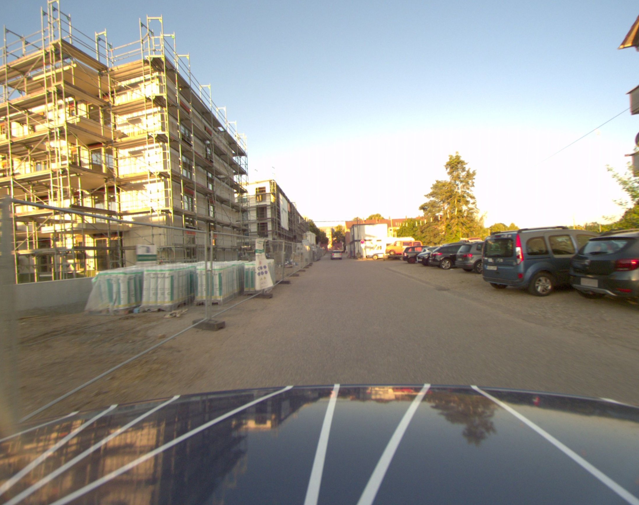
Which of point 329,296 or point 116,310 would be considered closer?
point 116,310

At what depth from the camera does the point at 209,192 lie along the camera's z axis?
64.3 feet

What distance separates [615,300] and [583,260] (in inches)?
43.7

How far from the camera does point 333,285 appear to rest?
12.1m

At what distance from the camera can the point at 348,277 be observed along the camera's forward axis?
597 inches

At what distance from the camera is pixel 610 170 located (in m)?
8.78

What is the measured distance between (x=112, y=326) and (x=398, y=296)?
7808mm

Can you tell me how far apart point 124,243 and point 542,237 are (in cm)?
2061

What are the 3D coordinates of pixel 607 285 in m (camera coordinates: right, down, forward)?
(5.81, 0.65, 4.95)

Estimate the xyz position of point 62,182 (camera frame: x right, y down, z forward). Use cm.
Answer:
(-1421, -393, 1596)

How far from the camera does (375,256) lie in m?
35.8

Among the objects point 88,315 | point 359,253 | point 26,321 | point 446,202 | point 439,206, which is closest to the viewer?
point 26,321

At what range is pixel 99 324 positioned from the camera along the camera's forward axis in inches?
274

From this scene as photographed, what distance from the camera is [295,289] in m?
11.4

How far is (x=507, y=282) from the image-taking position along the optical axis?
23.3 feet

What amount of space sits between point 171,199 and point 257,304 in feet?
38.9

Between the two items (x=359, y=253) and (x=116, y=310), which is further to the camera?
(x=359, y=253)

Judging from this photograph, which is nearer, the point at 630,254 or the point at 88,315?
the point at 630,254

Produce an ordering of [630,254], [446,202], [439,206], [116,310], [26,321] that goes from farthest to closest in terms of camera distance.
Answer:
1. [439,206]
2. [446,202]
3. [26,321]
4. [116,310]
5. [630,254]

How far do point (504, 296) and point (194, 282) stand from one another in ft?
31.3

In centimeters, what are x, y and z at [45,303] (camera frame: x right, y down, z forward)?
(-760, 143, 806)

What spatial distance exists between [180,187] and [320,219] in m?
30.4

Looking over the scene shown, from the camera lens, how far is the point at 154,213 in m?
15.5
